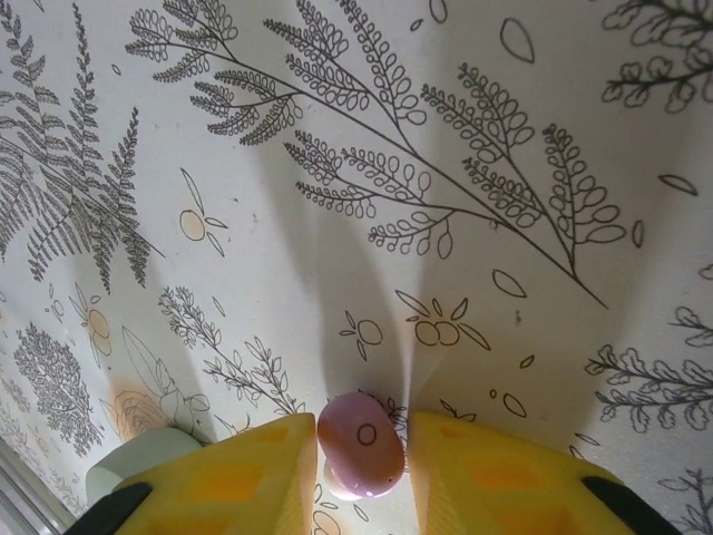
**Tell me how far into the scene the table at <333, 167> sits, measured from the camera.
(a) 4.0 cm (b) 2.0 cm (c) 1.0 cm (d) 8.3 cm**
(d)

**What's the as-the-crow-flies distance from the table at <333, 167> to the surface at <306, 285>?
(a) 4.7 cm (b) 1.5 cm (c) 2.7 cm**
(c)

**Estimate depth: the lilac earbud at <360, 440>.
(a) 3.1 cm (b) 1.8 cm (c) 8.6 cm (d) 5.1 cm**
(c)

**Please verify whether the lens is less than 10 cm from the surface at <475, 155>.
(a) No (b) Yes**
(b)

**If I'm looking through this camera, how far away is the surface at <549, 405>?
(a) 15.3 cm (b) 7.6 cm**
(b)

